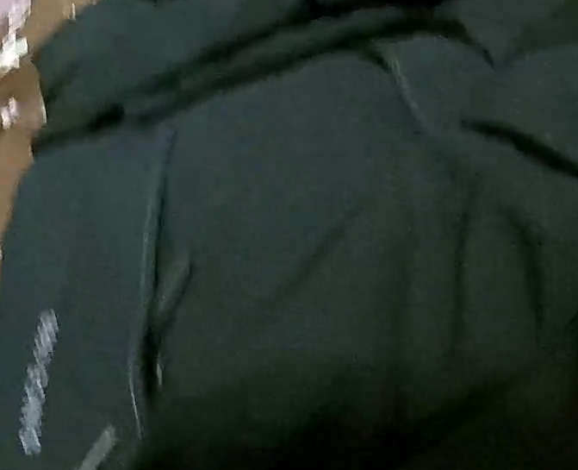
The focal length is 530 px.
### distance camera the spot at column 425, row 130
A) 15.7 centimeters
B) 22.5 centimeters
B

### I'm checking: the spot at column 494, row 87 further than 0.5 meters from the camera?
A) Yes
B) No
B

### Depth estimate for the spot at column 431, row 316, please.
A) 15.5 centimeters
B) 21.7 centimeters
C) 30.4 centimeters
A

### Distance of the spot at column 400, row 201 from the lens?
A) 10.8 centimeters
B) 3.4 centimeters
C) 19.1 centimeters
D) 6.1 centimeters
C

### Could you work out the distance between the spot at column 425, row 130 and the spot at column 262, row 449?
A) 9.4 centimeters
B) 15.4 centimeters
B

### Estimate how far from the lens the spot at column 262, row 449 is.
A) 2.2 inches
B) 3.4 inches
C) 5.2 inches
C

